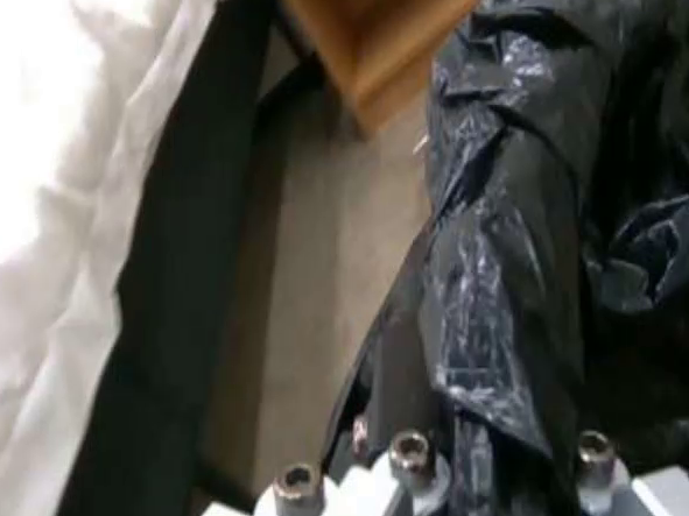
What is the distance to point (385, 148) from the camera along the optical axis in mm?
1041

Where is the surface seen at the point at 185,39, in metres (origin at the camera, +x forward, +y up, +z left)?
(0.726, 0.196, 0.187)

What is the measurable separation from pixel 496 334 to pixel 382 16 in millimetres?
1136

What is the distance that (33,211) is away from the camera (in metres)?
0.411

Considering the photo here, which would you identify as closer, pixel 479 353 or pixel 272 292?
pixel 479 353

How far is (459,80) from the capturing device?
0.433 feet

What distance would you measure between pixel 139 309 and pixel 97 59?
0.576 feet

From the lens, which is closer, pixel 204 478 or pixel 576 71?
pixel 576 71

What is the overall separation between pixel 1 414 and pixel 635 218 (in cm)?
35.0

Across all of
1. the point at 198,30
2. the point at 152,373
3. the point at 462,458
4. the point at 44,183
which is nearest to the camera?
the point at 462,458

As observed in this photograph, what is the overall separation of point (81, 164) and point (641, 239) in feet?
1.468

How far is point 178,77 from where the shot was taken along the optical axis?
706mm

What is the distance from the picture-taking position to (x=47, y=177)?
437mm

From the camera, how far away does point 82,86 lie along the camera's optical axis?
1.725 ft

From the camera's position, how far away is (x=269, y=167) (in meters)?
1.326

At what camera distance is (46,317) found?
39.4cm

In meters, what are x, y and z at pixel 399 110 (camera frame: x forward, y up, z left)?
(1.080, 0.207, -0.105)

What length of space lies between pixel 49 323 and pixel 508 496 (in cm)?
37.8

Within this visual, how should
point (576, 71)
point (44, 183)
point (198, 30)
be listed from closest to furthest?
1. point (576, 71)
2. point (44, 183)
3. point (198, 30)

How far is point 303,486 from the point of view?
93 millimetres

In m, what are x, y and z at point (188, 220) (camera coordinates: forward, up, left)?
(0.684, 0.031, 0.177)

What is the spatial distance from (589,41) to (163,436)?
1.581 ft

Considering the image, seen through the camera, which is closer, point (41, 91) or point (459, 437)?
point (459, 437)
